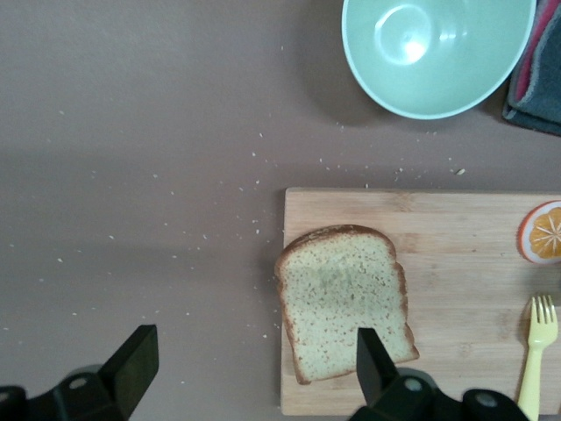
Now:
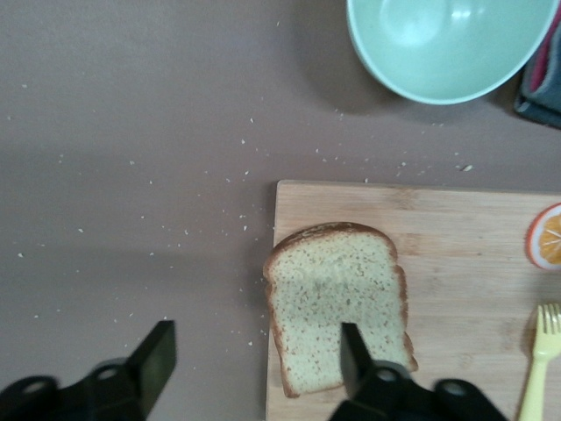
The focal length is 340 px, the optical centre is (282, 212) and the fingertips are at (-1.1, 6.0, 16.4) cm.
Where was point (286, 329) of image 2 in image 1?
[296, 322]
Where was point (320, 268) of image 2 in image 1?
[326, 267]
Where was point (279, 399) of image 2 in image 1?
[292, 386]
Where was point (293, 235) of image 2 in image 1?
[300, 237]
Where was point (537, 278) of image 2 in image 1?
[529, 272]
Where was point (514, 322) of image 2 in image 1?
[509, 313]
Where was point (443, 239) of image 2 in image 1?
[440, 237]
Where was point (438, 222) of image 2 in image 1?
[434, 222]
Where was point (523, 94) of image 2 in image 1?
[509, 103]
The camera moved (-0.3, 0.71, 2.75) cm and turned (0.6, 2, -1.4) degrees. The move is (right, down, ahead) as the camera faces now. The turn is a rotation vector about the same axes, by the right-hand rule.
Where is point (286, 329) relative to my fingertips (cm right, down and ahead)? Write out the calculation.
Match in image 1: (296, 322)
Lens distortion: small
With the camera's turn undone = (296, 322) rotated by (-0.6, -2, 1.4) degrees = (281, 326)
Disparity in x = 281 - 286 = -5 px, too small to triangulate
Depth by eye ≈ 26.7 cm
Right of the camera = (x - centre x) * depth / focal length = (286 - 282) * 26.7 / 340 = 0.3 cm
Down from the camera = (y - centre y) * depth / focal length = (329 - 212) * 26.7 / 340 = 9.2 cm
Offset = (right, down, depth) - fingertips = (0.3, 9.2, 26.7) - (-1.1, 6.0, 16.4) = (1.4, 3.2, 10.3) cm
Would the fingertips close on that exact spot? no
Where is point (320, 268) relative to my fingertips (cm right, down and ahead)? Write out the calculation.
Match in image 1: (326, 267)
Lens distortion: small
With the camera's turn undone = (326, 267) rotated by (-0.6, -2, 1.4) degrees = (313, 271)
Disparity in x = 313 - 320 = -7 px, too small to triangulate
Depth by eye ≈ 25.3 cm
Right of the camera = (x - centre x) * depth / focal length = (320 - 282) * 25.3 / 340 = 2.8 cm
Down from the camera = (y - centre y) * depth / focal length = (268 - 212) * 25.3 / 340 = 4.2 cm
Offset = (right, down, depth) - fingertips = (2.8, 4.2, 25.3) - (-1.1, 6.0, 16.4) = (3.9, -1.8, 8.9) cm
Would the fingertips close on that exact spot? no
